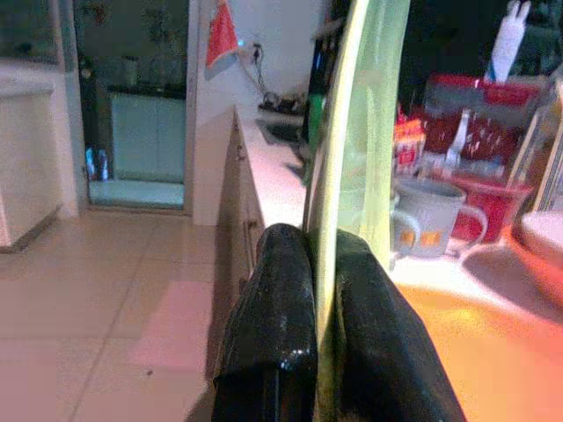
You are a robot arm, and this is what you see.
How far is pixel <555, 118> from me, looking through this camera (mm)?
Its depth is about 479mm.
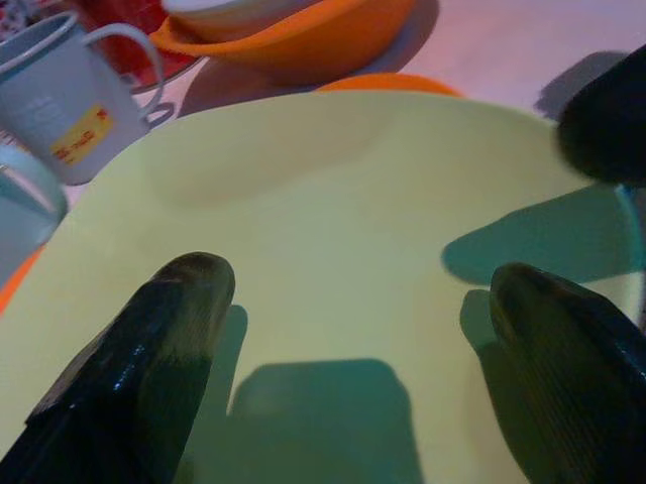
How far is pixel <294, 205> from me, looking through this camera (mm)?
Its depth is about 164mm.
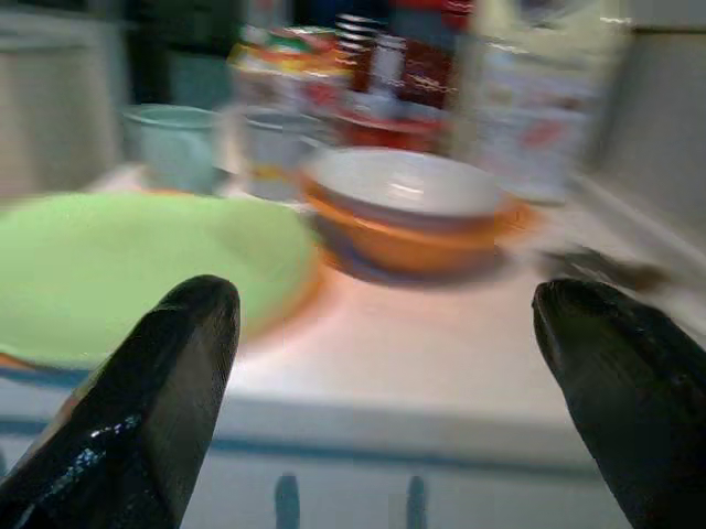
How far is pixel <537, 95> from me, looking through this camera (mm)?
Its depth is about 463mm.
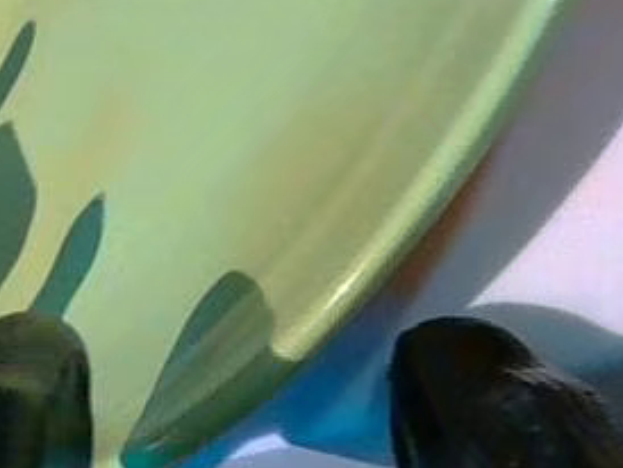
How far is pixel <28, 162> from me, looking through this camera (mm)?
Its depth is about 203mm.
